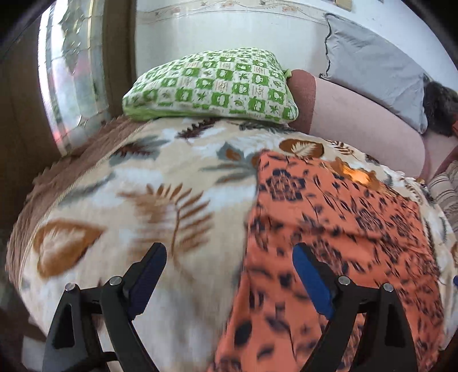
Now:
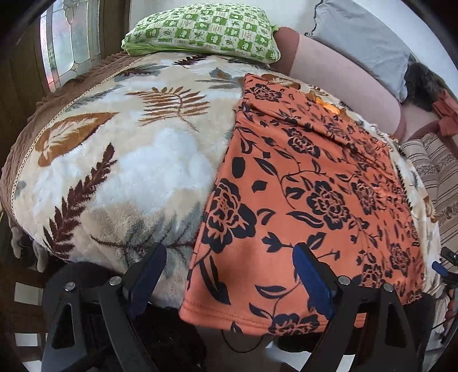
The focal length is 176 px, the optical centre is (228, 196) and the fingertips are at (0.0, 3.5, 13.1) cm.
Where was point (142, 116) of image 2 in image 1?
[131, 242]
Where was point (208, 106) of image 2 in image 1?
[211, 224]
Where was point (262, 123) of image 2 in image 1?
[279, 249]
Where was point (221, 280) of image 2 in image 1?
out of view
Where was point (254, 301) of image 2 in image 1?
out of view
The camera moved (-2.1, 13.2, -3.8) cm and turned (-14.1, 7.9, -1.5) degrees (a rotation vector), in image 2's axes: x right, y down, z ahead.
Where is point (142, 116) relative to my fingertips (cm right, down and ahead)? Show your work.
In image 1: (131, 242)
Lens distortion: too large to triangulate
Depth ~ 22.3 cm
Right of the camera ~ -13.0 cm
Down from the camera ~ -12.2 cm
Offset = (right, down, depth) - fingertips = (-13.0, -12.2, 22.3) - (0.0, 3.5, 13.1) = (-13.0, -15.7, 9.2) cm
Is that point where the fingertips would close? no
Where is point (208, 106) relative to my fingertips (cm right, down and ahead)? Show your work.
In image 1: (211, 224)
Lens distortion: too large to triangulate
Depth ~ 27.2 cm
Right of the camera ~ -3.5 cm
Down from the camera ~ -15.5 cm
Offset = (right, down, depth) - fingertips = (-3.5, -15.5, 27.2) - (0.0, 3.5, 13.1) = (-3.5, -19.0, 14.1) cm
Is that point where the fingertips would close? no
